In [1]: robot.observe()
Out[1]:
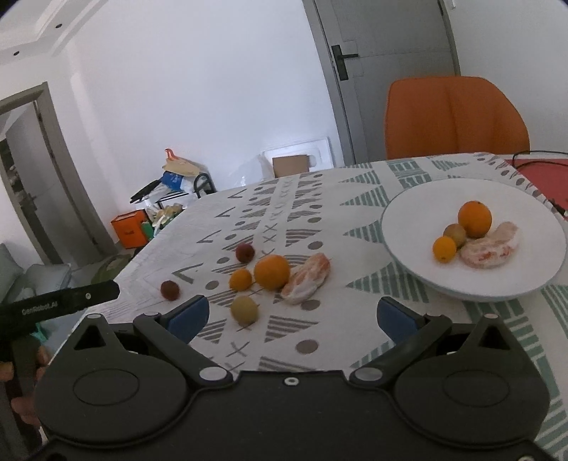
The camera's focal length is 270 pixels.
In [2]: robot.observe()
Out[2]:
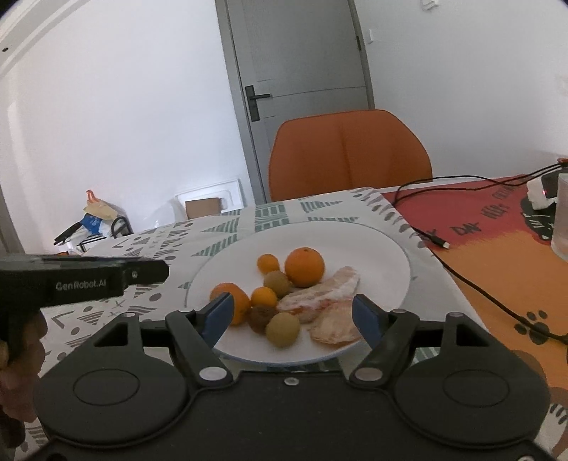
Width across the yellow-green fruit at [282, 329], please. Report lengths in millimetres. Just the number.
25

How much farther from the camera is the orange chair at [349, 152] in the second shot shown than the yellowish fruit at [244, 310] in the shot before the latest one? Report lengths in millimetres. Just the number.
516

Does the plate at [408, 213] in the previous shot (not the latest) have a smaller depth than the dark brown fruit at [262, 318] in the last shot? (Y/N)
N.

